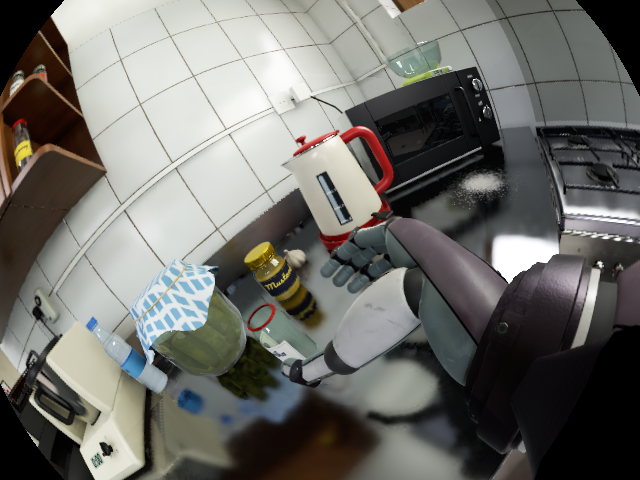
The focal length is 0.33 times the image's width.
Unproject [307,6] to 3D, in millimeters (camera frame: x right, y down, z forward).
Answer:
(-64, -1193, 598)

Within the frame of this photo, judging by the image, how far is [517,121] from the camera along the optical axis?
1.464ft

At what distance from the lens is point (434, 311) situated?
61mm

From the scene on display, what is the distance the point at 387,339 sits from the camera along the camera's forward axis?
0.078m

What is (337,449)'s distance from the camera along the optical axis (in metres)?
0.134

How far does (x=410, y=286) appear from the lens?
0.249 feet

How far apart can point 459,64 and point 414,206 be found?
2.162 feet

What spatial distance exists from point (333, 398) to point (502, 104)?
3.217 feet

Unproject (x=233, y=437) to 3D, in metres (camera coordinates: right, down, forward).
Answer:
(-0.117, 0.266, 0.178)

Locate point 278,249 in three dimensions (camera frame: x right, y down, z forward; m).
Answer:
(-0.127, 0.029, 0.638)

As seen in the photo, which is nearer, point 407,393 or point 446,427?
point 446,427

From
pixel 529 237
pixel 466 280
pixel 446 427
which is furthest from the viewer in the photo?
pixel 529 237

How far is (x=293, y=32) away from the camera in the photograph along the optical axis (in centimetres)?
62.5

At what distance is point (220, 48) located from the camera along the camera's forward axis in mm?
484

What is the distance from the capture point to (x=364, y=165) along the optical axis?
2.226 feet

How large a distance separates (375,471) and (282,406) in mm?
142

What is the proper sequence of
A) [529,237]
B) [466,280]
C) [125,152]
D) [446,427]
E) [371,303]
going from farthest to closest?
[125,152]
[529,237]
[446,427]
[371,303]
[466,280]

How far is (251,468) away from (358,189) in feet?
1.574

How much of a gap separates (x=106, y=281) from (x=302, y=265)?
23.62 inches

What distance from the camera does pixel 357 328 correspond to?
0.084 meters

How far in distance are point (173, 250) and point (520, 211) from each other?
2.665 feet

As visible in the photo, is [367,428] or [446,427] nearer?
[446,427]

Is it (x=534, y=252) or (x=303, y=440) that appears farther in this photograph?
(x=534, y=252)
